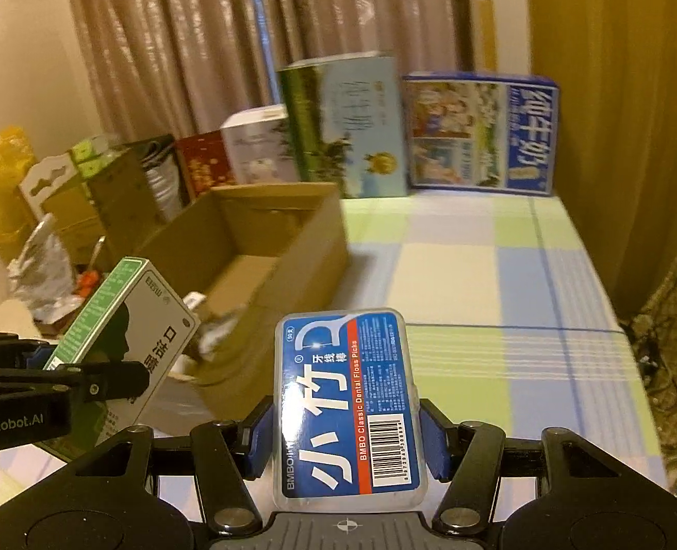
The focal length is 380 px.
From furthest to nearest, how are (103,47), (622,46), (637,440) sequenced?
(103,47) → (622,46) → (637,440)

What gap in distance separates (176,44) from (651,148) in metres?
1.789

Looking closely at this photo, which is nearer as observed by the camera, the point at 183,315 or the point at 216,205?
the point at 183,315

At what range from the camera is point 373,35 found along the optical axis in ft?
4.205

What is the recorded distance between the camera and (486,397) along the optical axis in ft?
1.172

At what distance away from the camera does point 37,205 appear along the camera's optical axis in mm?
1180

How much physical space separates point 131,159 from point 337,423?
1581 mm

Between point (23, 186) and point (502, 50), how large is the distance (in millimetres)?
1700

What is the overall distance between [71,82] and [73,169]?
639 mm

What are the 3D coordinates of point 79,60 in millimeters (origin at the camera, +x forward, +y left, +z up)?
(1479, 1365, 1188)

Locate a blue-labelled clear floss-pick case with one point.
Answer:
[348,401]

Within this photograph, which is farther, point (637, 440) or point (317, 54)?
point (317, 54)

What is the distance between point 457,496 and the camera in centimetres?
6.0

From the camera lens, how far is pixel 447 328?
444 mm

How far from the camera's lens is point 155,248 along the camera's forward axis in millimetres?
475

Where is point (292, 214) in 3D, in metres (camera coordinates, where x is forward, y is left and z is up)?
(0.549, 0.066, 0.087)

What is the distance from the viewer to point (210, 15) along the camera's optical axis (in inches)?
52.35

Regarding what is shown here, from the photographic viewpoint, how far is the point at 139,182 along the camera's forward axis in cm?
141.1
